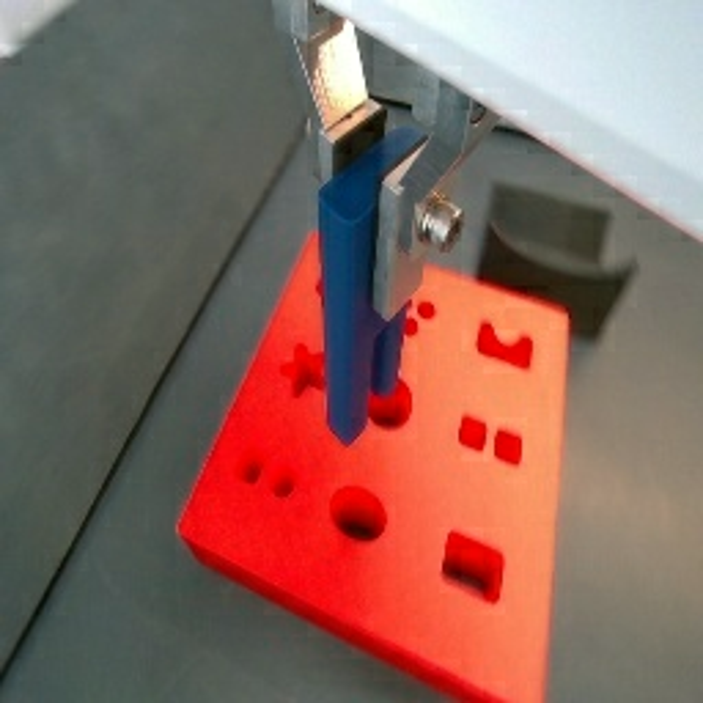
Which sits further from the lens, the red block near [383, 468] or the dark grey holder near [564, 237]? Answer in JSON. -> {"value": "dark grey holder"}
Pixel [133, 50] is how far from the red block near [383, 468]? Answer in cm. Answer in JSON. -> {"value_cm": 36.7}
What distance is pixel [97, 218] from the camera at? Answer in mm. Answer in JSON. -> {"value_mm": 359}
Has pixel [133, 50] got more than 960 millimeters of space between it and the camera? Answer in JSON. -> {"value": false}
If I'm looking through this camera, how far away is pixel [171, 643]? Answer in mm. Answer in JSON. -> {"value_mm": 292}
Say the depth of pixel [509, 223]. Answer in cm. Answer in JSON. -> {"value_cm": 45.2}
